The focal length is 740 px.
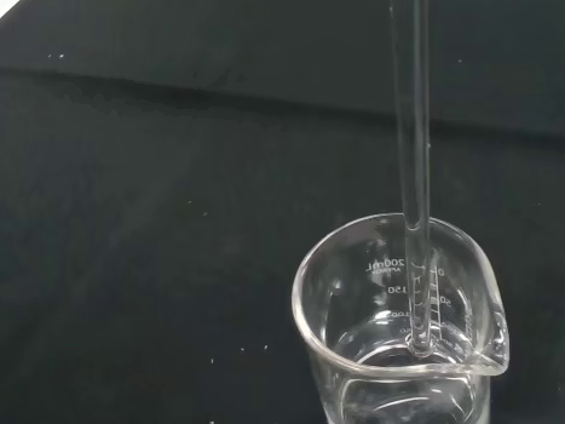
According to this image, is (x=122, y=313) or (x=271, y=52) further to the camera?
(x=271, y=52)

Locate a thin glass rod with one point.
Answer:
(411,126)

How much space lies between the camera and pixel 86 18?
599mm

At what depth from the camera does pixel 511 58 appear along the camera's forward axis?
46.8cm

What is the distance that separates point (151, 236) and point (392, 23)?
230 millimetres

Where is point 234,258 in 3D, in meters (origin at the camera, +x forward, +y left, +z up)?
(0.395, 0.026, -0.025)

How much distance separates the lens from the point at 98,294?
0.395 m

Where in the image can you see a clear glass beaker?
(399, 357)

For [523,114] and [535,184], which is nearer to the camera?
[535,184]

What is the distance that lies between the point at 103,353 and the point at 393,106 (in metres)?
0.226

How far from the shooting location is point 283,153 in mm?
446

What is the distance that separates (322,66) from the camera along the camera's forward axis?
500 millimetres

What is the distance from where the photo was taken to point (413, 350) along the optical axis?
30.5 cm

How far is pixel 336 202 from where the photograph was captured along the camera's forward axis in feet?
1.343

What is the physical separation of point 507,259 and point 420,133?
10.3 centimetres

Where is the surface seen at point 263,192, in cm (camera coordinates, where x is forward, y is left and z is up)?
(42.6, 1.1, 1.2)

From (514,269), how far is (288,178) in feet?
0.456

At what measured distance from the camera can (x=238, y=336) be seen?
360mm

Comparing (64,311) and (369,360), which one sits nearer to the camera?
(369,360)
